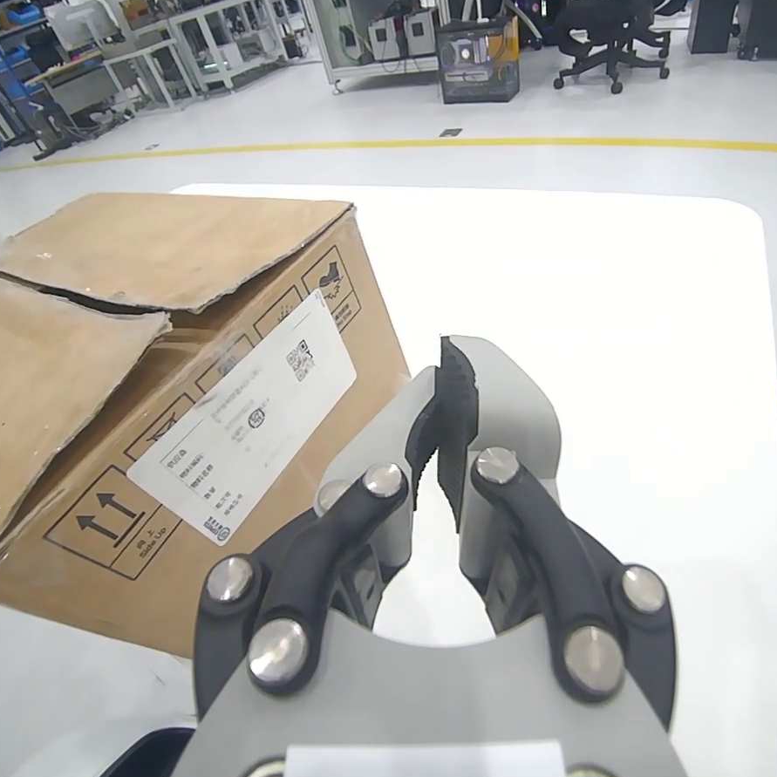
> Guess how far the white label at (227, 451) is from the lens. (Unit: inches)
I'd estimate 8.2 in.
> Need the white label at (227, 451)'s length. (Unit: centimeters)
My estimate is 12.6 cm.
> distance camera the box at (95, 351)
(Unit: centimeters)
Roughly 17.6 cm from the viewpoint.
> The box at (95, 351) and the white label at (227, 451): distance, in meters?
About 0.071 m.
